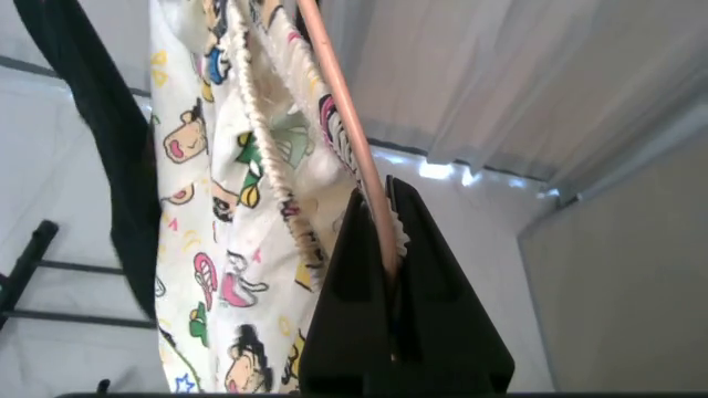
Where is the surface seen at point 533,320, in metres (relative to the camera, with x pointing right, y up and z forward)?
(0.655, -0.432, 1.282)

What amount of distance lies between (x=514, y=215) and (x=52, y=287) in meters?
1.649

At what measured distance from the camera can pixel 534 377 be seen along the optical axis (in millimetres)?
1173

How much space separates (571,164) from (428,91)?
725mm

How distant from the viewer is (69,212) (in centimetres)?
115.1

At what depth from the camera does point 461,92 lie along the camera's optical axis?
1310 millimetres

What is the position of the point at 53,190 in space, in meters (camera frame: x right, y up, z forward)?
(-1.000, 0.033, 1.178)

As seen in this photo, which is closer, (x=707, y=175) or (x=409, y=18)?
(x=707, y=175)

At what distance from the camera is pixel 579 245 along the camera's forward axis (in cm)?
119.9

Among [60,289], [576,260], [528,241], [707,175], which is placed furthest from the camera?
[528,241]

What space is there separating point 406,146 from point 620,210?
796 millimetres

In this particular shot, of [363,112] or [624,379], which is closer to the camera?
[624,379]

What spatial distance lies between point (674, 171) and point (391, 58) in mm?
891

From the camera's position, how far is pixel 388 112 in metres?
1.437

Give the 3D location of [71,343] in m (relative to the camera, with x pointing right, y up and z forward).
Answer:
(-0.770, -0.392, 0.965)

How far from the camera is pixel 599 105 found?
4.338 feet

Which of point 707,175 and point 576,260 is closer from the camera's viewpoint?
point 707,175

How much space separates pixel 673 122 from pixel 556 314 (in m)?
0.727

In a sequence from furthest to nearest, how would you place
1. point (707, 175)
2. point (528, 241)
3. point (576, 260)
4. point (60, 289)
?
point (528, 241), point (576, 260), point (60, 289), point (707, 175)

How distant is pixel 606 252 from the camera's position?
1.095 m

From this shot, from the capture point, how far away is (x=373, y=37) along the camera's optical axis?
1.168 m

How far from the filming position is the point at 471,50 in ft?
3.879

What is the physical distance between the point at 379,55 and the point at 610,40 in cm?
73.3
